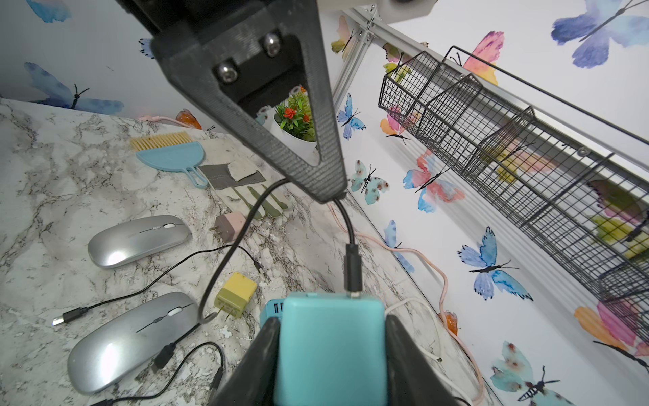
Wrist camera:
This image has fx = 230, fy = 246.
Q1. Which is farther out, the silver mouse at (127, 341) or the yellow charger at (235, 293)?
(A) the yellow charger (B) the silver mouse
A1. (A) the yellow charger

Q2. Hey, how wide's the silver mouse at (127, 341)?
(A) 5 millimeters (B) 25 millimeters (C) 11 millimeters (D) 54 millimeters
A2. (D) 54 millimeters

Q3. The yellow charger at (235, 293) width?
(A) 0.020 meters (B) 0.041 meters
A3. (B) 0.041 meters

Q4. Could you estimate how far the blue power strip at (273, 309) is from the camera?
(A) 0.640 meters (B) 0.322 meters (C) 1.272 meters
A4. (B) 0.322 meters

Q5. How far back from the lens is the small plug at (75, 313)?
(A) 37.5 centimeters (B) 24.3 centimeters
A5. (B) 24.3 centimeters

